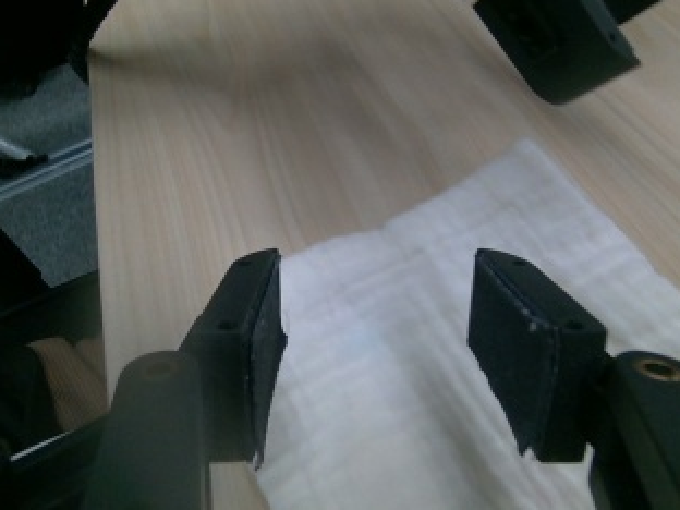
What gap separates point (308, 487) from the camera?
0.141 m

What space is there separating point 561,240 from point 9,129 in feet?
5.503

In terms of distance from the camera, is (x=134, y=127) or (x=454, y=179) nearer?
(x=454, y=179)

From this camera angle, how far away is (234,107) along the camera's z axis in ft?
0.779

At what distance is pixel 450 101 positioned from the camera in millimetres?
212

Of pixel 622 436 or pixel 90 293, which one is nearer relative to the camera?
pixel 622 436

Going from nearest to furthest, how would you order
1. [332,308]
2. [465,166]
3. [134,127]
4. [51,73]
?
[332,308] < [465,166] < [134,127] < [51,73]

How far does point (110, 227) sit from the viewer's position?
0.696 feet

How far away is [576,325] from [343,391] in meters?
0.097

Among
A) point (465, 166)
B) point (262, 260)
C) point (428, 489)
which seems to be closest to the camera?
point (262, 260)

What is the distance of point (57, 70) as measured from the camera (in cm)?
151.5

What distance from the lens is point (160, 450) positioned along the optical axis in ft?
0.177

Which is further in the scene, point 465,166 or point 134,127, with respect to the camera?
point 134,127

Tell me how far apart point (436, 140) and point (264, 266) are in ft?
0.434

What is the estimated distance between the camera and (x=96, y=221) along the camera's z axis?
216 mm

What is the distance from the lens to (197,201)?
0.210 meters

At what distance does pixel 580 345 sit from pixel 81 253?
1212 mm

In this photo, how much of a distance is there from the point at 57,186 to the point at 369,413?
1.334 metres

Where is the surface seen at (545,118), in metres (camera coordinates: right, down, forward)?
(0.085, -0.057, 0.197)

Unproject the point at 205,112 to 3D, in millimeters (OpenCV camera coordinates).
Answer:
(-68, -73, 240)

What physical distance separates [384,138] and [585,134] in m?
0.081

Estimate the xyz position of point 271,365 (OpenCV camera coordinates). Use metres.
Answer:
(-0.013, 0.020, 0.087)

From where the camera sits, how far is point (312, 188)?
0.201 metres
